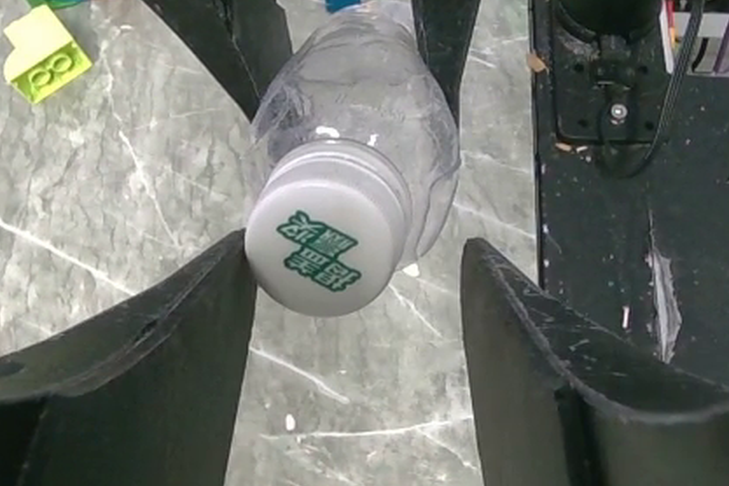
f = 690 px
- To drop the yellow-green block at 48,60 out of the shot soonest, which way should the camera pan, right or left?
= right
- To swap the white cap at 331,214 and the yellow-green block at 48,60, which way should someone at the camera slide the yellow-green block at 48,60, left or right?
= right
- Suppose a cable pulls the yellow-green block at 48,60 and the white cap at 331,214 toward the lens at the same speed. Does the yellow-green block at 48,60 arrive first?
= no
